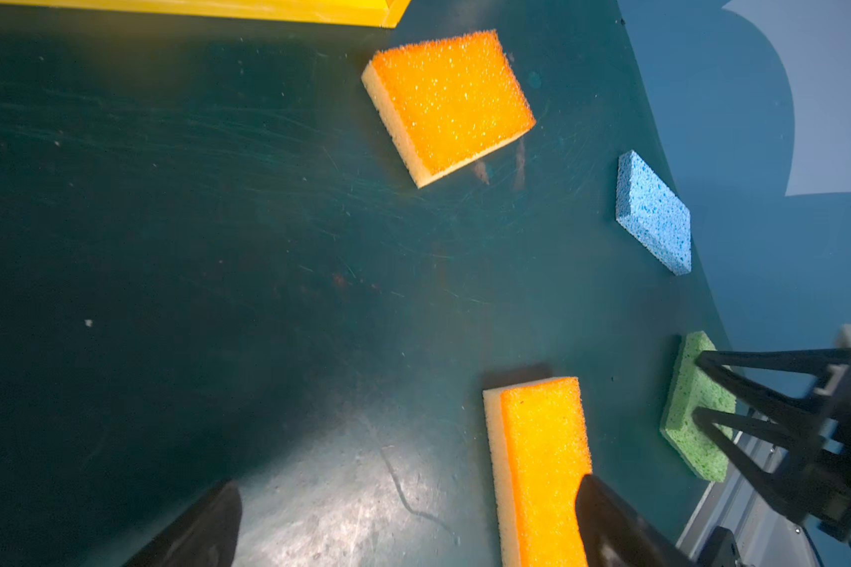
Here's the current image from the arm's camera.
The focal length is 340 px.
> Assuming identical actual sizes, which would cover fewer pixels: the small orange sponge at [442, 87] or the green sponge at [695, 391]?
the green sponge
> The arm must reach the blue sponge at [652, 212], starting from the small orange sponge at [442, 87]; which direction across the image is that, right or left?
right
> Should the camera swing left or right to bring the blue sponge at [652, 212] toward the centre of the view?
right
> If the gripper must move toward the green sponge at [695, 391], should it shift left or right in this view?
right
